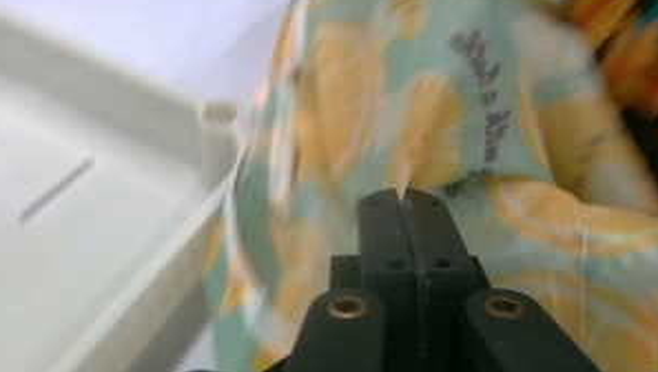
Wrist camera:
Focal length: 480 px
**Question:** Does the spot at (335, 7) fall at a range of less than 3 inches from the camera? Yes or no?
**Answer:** No

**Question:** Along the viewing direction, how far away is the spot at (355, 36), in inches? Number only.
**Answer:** 5.2

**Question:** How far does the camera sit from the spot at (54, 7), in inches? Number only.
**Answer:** 10.7

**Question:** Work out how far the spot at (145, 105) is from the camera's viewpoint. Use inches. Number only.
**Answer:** 7.8

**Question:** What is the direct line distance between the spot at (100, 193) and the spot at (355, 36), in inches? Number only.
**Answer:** 4.9

